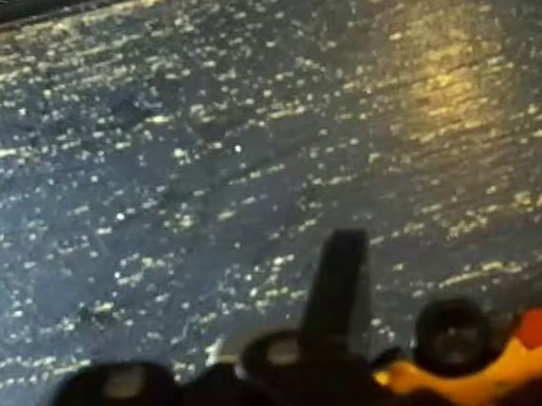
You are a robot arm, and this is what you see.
closer to camera: the point at (x=341, y=274) or the point at (x=29, y=236)?
Answer:
point at (x=341, y=274)
how far away is the black coffee table at (x=207, y=159) from the camera in this shot
(Unit: metres) Digits only.
Answer:
0.19
From the camera, how far is the point at (x=371, y=33) in metres? Digits only.
Answer:
0.20
Tell me the distance from the camera to the point at (x=256, y=10). (Unit: metres) Digits only.
Answer:
0.20
Quick one: depth of the point at (x=401, y=303) in metres? Digits only.
Answer:
0.18
Quick one: depth of the point at (x=179, y=240) in metres? Digits only.
Answer:
0.19
Work out how far the point at (x=144, y=265) is from the camera's viewpoint. (Unit: metres) Digits only.
Answer:
0.19
